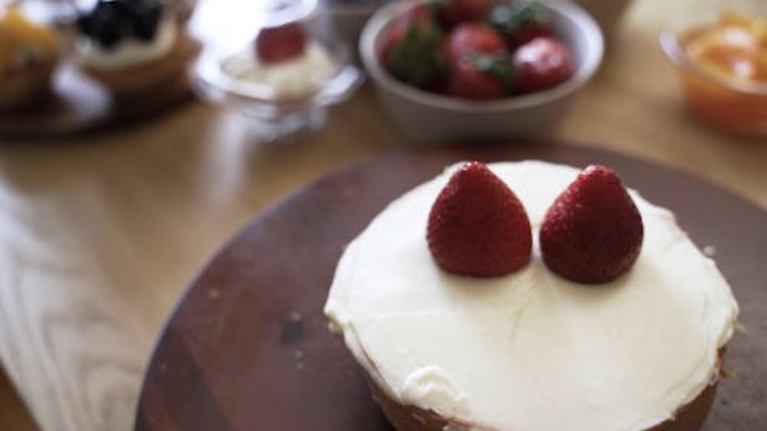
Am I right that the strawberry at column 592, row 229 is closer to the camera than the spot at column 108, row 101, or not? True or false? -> True
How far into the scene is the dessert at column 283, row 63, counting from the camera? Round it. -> The camera is 65 centimetres from the dessert at column 283, row 63.
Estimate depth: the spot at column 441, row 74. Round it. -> Its depth is about 63 centimetres.
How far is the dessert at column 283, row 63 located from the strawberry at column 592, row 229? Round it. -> Approximately 24 centimetres.
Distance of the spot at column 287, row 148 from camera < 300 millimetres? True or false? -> False
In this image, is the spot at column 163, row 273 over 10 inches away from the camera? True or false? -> True
